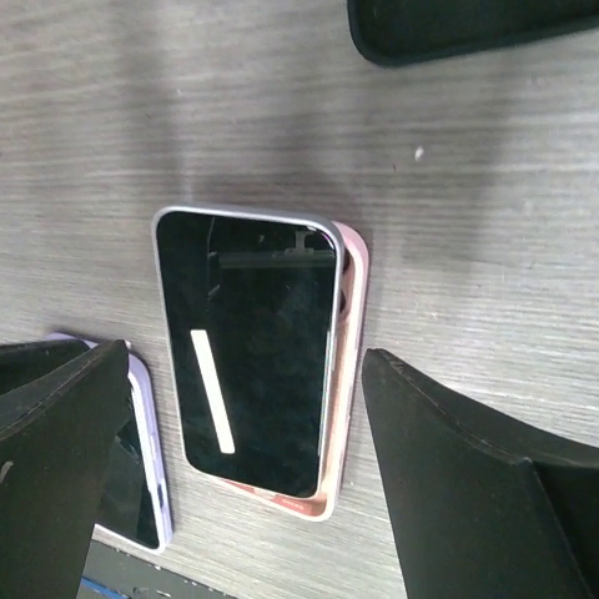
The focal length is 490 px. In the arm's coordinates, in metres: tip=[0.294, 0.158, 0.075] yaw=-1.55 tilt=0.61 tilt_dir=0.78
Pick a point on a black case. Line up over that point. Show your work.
Black case: at (394, 31)
Where the gripper would land: (290, 306)
Error right in the image: about 0.024 m
Error up in the image: about 0.091 m
Image right, in the arm's axes = (cos(yaw), sin(yaw)) = (cos(-1.55), sin(-1.55)) = (0.021, -1.000)
Image up, in the arm's axes = (-sin(yaw), cos(yaw)) = (1.000, 0.021)
Move = error right * image right + error up * image up = 0.024 * (0.021, -1.000) + 0.091 * (1.000, 0.021) = (0.092, -0.022) m
Target = tip + move = (0.294, 0.158) + (0.092, -0.022) = (0.386, 0.136) m
Distance to move = sqrt(0.092^2 + (-0.022)^2) = 0.095 m
Lined up already (within 0.02 m)? 0.095 >= 0.02, so no
